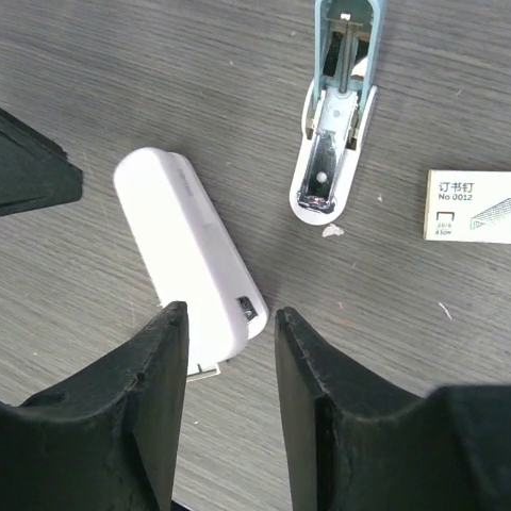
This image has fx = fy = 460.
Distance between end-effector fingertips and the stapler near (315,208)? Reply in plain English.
Straight-line range from the fingertips to the stapler near (315,208): 8.8 cm.
